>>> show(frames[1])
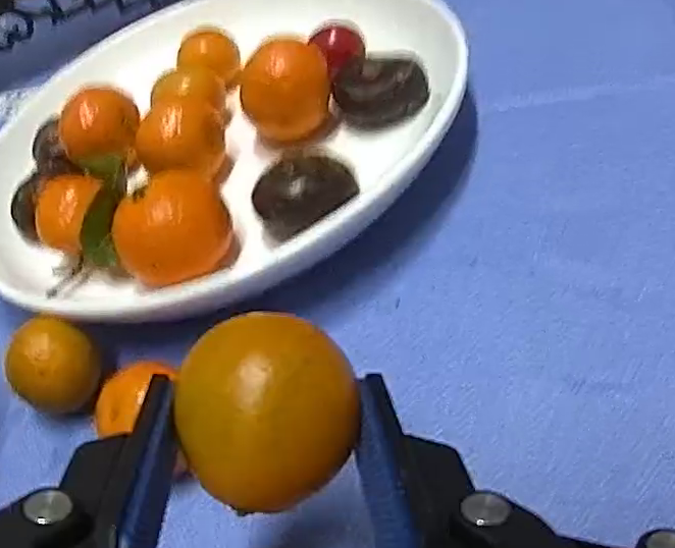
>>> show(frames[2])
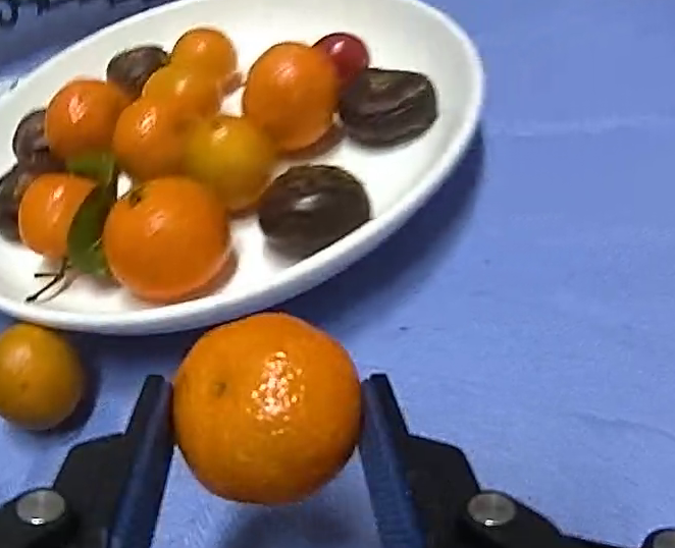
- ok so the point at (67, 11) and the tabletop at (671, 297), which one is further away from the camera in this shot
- the point at (67, 11)
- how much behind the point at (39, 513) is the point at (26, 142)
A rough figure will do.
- 21 cm
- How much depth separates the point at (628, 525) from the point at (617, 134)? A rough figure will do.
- 11 cm
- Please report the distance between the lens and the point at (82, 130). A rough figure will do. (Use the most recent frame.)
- 26 cm
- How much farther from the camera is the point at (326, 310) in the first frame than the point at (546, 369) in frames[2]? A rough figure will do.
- 3 cm
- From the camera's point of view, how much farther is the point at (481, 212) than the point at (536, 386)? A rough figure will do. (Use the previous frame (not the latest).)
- 5 cm
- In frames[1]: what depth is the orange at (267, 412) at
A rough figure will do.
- 11 cm
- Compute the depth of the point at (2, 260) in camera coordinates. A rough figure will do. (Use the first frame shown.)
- 25 cm
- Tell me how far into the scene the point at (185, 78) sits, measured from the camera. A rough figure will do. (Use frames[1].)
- 29 cm
